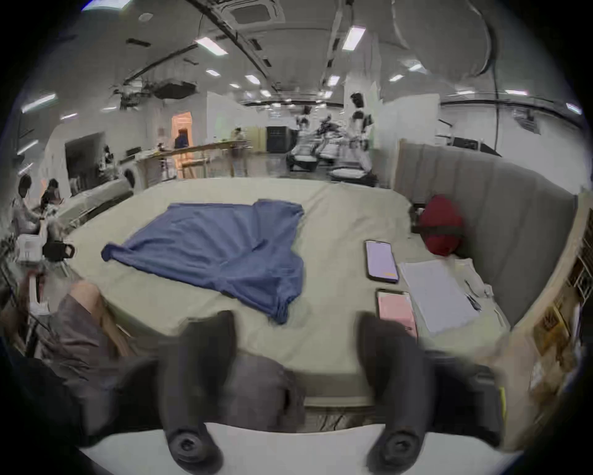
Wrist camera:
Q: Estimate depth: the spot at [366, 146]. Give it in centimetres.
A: About 225.9 centimetres.
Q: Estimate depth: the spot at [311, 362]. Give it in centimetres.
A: About 21.5 centimetres.
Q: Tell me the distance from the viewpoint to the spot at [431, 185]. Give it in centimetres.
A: About 61.1 centimetres.
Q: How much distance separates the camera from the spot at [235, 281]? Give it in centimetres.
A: About 33.4 centimetres.
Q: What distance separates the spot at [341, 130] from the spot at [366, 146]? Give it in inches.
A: About 19.0 inches.
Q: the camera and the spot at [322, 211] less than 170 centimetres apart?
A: Yes.
